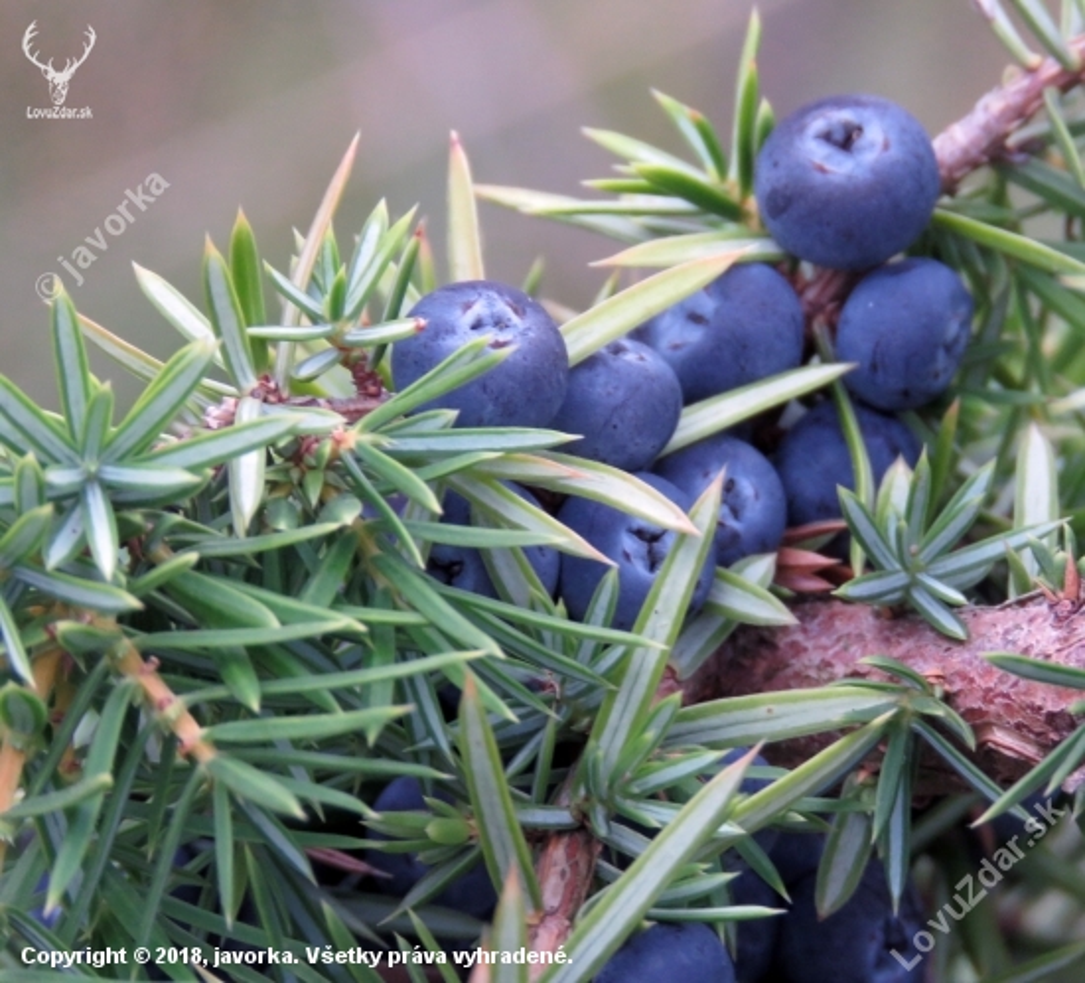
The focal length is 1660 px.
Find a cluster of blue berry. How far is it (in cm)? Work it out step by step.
Position in the image: (728, 346)
Opposite edges: (433, 559), (938, 192)
Apparent span = √((938 - 433)² + (559 - 192)²) = 624 px
Actual span ≈ 2.9 cm
Depth = focal length · actual span / apparent span = 1660 · 2.9 / 624 = 7.7 cm
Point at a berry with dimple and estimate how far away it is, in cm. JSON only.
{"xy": [847, 182], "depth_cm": 7.5}
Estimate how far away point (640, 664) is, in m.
0.065
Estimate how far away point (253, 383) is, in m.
0.065
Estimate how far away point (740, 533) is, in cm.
7.4
